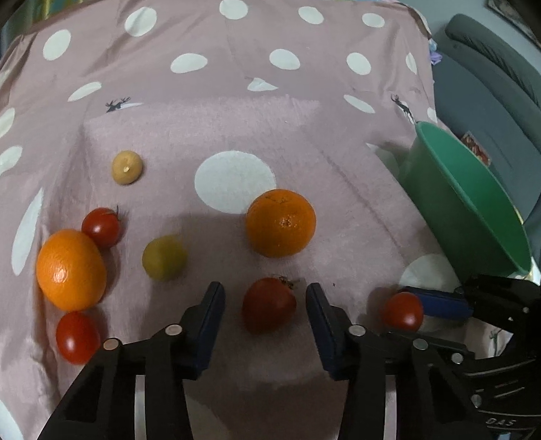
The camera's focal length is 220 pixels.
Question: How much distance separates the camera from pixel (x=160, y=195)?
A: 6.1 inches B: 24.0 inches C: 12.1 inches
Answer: A

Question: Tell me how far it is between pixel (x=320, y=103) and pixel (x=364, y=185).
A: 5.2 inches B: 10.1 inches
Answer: A

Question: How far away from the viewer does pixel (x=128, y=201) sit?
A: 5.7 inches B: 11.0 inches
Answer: A

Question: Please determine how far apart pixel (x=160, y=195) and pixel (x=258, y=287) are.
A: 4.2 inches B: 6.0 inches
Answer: A

